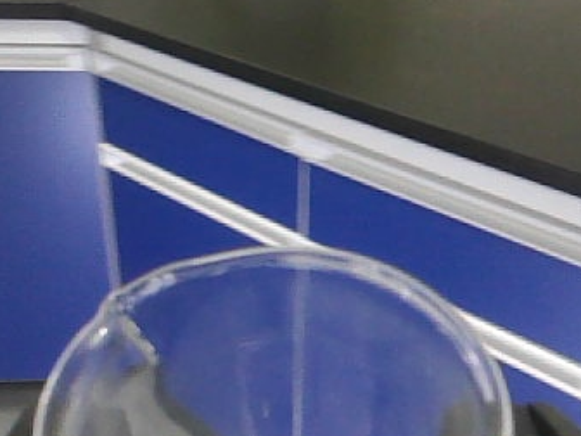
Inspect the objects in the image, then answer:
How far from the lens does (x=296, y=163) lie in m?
1.01

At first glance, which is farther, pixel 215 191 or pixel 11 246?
pixel 11 246

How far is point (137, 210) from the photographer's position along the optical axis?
1.27 metres

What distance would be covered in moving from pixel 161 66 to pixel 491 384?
1019mm

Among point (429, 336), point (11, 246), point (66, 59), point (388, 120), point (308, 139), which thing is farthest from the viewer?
point (11, 246)

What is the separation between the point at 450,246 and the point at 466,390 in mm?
800

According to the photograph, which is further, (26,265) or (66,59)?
(26,265)

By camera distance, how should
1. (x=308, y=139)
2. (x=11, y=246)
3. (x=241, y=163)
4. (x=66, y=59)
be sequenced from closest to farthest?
1. (x=308, y=139)
2. (x=241, y=163)
3. (x=66, y=59)
4. (x=11, y=246)

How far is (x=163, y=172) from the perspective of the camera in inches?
46.99

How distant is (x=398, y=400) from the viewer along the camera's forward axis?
0.389ft

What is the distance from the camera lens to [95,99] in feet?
4.03

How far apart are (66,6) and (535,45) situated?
0.61 metres

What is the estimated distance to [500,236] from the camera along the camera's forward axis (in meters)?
0.85

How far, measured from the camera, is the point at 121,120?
1.21m

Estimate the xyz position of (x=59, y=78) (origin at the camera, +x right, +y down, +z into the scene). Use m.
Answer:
(-0.326, -0.197, 1.216)

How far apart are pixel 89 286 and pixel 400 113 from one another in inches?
28.52

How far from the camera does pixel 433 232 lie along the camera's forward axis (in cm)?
90.6

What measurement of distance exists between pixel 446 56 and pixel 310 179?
21.1 centimetres

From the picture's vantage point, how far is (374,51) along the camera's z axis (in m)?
1.01

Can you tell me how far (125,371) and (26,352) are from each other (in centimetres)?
141.7

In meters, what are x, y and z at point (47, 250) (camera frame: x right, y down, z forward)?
(-0.384, 0.051, 1.352)

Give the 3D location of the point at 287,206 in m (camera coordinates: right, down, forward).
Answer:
(-0.003, -0.014, 1.046)
